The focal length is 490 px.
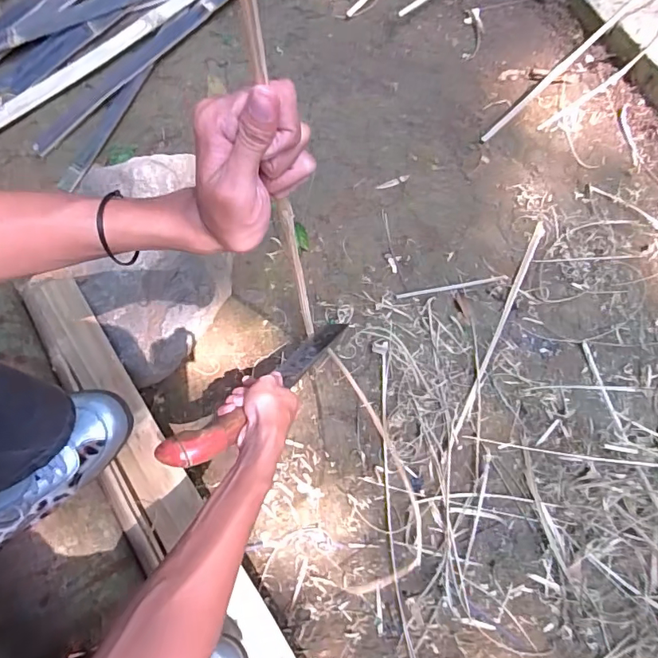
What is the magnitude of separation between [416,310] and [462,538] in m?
0.365

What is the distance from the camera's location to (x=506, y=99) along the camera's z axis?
35.21 inches

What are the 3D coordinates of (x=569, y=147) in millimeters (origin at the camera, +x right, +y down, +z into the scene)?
(436, -329, 887)

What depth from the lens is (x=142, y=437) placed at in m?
0.578

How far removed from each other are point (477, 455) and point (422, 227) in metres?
0.393

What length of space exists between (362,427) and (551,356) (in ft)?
1.099

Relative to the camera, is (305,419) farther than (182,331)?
Yes

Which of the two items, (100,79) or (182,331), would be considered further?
(100,79)

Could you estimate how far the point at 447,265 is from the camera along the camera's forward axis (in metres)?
0.840

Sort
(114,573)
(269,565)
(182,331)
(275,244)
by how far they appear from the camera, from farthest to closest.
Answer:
1. (275,244)
2. (269,565)
3. (182,331)
4. (114,573)

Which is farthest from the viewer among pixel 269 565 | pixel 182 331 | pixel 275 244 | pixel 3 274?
pixel 275 244

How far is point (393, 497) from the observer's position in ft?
2.495

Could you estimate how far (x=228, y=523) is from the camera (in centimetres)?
40.0

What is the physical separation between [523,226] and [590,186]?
0.146 meters

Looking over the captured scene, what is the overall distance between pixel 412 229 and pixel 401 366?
9.59 inches

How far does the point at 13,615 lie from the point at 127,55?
0.887m

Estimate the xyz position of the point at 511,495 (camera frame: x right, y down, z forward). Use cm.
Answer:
(28.3, 25.9, 75.9)

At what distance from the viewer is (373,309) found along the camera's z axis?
81.8cm

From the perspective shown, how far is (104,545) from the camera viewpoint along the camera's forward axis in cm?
53.0

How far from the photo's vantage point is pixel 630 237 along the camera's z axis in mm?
854

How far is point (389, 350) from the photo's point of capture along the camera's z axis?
2.563ft

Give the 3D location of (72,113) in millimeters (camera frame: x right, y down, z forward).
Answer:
(-466, -391, 886)
